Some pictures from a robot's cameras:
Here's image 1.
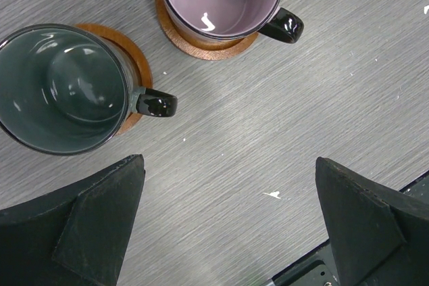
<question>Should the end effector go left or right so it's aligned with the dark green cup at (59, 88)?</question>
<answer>left</answer>
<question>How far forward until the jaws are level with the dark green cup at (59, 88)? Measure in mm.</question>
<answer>It's 117 millimetres.</answer>
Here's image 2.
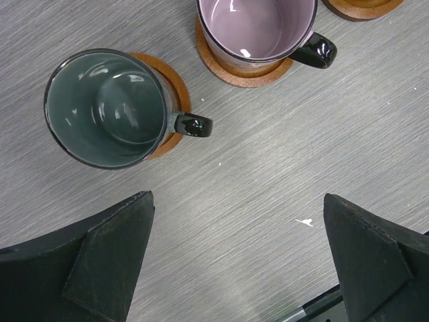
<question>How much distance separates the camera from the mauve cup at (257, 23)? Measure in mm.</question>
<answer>It's about 290 millimetres away.</answer>
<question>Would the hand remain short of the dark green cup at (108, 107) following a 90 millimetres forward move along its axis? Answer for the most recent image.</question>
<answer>Yes.</answer>
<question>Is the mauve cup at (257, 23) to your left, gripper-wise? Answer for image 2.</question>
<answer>No.</answer>
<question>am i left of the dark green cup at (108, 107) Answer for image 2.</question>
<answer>No.</answer>
